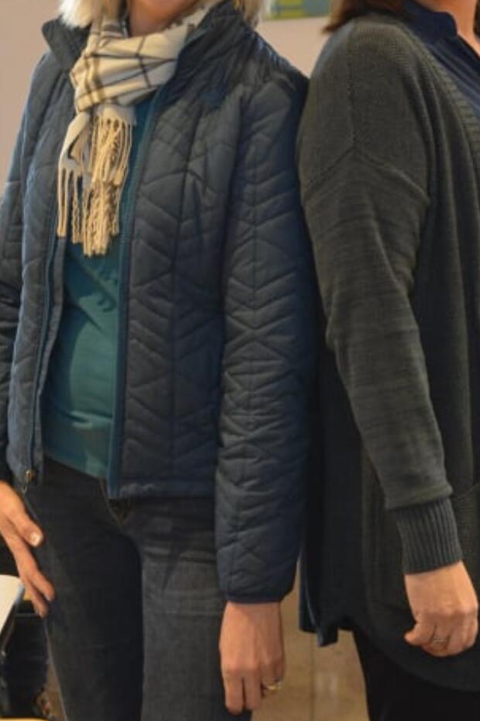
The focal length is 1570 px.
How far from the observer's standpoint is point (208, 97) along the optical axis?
153 centimetres

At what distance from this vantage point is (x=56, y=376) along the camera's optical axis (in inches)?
63.0

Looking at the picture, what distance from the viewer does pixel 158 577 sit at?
1565 mm

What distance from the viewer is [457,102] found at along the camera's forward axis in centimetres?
144

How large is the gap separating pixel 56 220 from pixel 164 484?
289mm

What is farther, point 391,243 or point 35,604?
point 35,604

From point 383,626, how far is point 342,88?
0.50 metres

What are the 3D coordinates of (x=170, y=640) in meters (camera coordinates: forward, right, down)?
(1.55, -0.07, 0.27)

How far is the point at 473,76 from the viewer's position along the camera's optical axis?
1520 mm

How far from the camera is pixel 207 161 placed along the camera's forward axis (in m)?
1.51

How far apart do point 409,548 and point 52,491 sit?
1.31 feet

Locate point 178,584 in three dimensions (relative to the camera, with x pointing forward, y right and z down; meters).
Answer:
(1.55, -0.06, 0.22)

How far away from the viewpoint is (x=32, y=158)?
1.67 meters

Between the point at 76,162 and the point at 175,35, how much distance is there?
0.53 ft

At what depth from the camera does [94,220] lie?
5.08 ft

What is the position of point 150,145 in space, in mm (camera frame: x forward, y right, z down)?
(1544, -87, -211)

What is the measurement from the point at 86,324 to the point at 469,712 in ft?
1.74

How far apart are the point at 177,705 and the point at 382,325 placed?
0.44 meters

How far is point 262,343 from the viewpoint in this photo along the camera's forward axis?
58.5 inches
